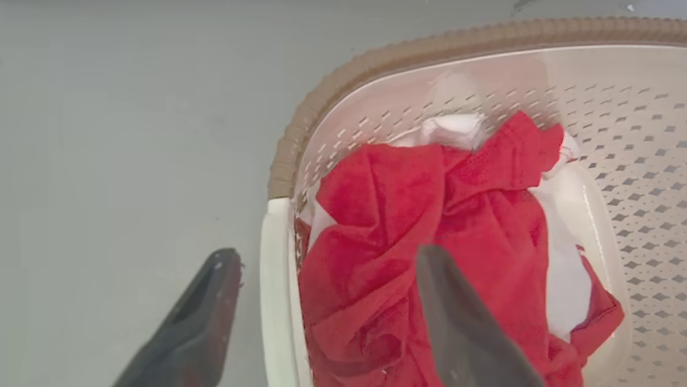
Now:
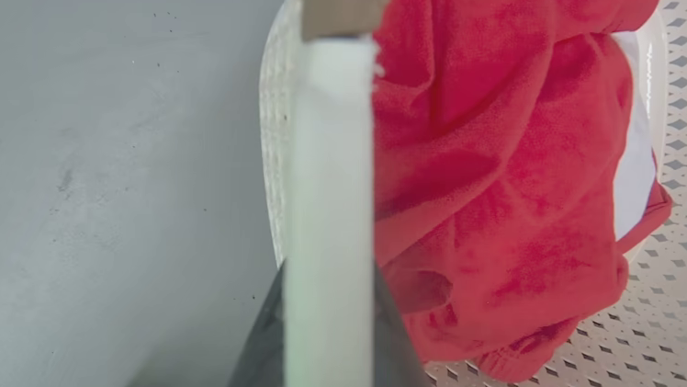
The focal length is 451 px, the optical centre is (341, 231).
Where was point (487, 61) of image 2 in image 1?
moved
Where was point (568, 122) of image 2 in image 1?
moved
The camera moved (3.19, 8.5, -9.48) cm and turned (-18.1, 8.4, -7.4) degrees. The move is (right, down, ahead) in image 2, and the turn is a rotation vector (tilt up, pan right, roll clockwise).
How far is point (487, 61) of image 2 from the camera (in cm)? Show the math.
Match in image 1: it moved, so can't triangulate
Depth by eye ~ 15.2 cm
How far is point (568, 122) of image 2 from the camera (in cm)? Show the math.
Match in image 1: it moved, so can't triangulate
Depth by eye ~ 17.4 cm
